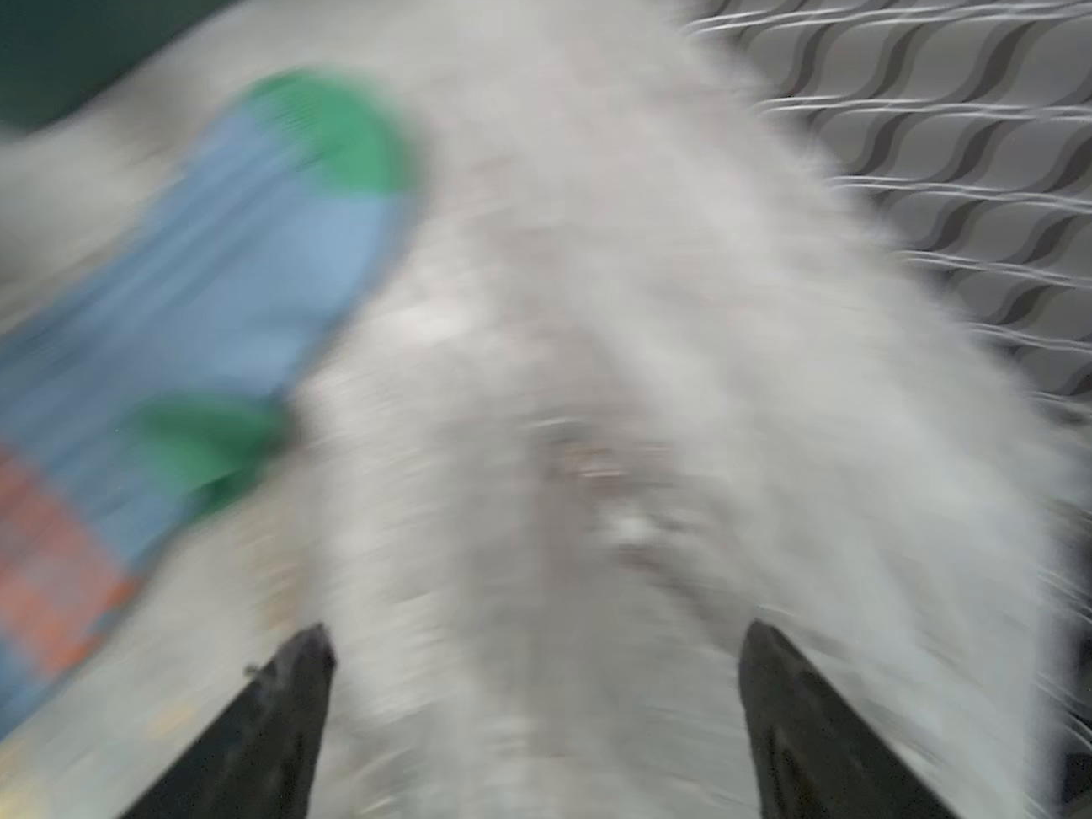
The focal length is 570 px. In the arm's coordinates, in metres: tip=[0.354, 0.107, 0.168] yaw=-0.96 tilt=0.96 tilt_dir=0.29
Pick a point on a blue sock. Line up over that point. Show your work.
Blue sock: at (246, 268)
Where the gripper would land: (371, 639)
Gap right in the image: about -0.067 m
Gap up in the image: about 0.135 m
Image right, in the arm's axes = (cos(yaw), sin(yaw)) = (cos(-0.96), sin(-0.96)) = (0.574, -0.819)
Image up, in the arm's axes = (-sin(yaw), cos(yaw)) = (0.819, 0.574)
Move = gap right * image right + gap up * image up = -0.067 * (0.574, -0.819) + 0.135 * (0.819, 0.574) = (0.072, 0.132) m
Goal = tip + move = (0.354, 0.107) + (0.072, 0.132) = (0.426, 0.239) m
Length of the move = sqrt(0.072^2 + 0.132^2) = 0.150 m
Already lined up (within 0.02 m)? 0.150 >= 0.02, so no
